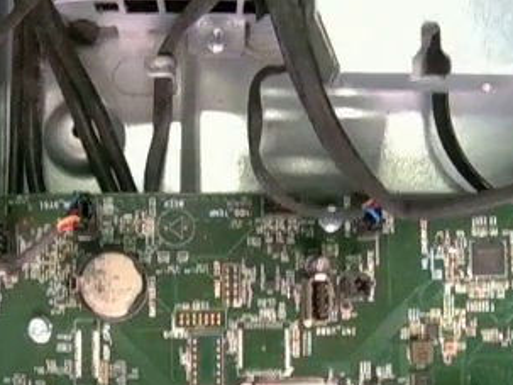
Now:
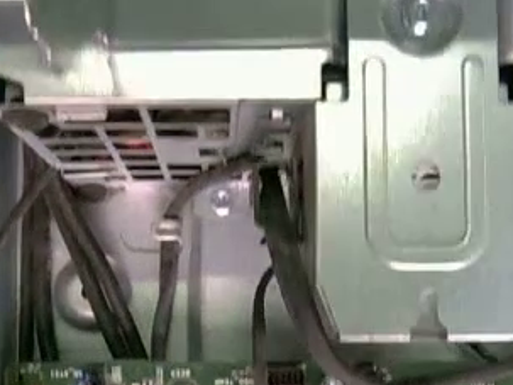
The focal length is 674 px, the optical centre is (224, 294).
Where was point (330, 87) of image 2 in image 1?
out of view
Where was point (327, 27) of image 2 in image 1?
out of view
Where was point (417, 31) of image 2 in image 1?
out of view
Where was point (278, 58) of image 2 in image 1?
out of view
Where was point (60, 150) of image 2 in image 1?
out of view
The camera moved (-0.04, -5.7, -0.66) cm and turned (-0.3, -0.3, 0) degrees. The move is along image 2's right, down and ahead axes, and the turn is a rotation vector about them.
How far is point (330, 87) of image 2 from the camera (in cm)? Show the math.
Same point in image 1: out of view, so can't triangulate
Depth by eye ≈ 15.1 cm
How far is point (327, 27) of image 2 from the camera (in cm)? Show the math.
Same point in image 1: out of view, so can't triangulate
Depth by eye ≈ 14.9 cm
